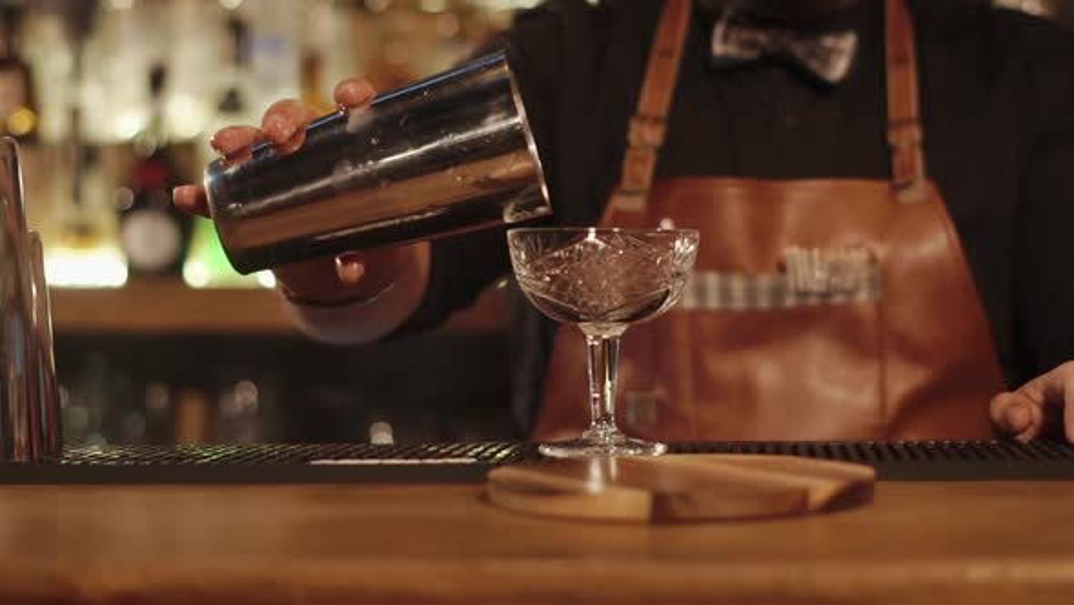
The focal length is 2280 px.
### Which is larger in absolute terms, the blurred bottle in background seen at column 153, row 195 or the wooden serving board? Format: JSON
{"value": "blurred bottle in background"}

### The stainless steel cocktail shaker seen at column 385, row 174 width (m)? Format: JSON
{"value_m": 0.08}

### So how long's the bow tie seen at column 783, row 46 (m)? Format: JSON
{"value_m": 0.12}

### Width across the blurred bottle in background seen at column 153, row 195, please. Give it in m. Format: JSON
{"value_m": 0.08}

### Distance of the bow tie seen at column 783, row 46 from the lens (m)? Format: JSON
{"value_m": 2.00}

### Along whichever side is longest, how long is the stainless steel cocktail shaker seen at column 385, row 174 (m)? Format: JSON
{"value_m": 0.19}

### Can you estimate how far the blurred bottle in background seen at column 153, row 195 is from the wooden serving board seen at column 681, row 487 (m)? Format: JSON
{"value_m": 1.65}

